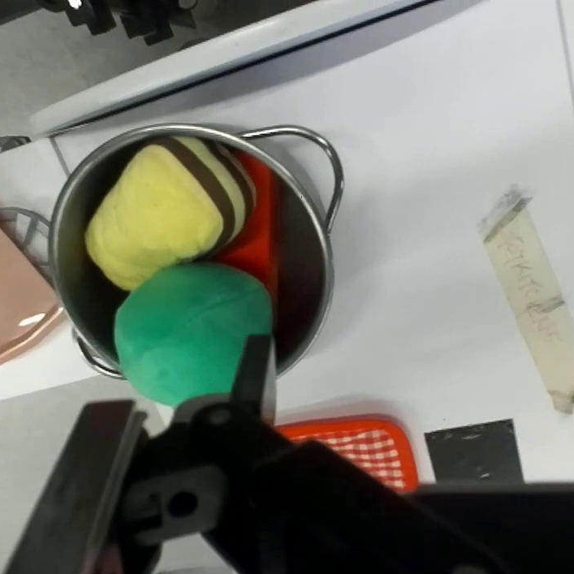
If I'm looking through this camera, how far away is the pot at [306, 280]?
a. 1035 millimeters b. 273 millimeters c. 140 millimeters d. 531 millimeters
b. 273 millimeters
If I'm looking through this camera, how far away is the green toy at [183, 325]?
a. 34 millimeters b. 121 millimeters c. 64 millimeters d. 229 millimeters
d. 229 millimeters
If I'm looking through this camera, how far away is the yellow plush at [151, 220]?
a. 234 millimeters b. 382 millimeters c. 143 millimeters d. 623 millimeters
a. 234 millimeters
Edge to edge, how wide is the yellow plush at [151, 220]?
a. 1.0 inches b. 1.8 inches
b. 1.8 inches
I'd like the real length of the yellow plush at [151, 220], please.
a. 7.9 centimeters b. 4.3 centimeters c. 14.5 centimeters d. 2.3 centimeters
a. 7.9 centimeters
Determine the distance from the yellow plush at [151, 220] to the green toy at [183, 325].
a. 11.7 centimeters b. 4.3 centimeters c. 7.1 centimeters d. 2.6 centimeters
b. 4.3 centimeters
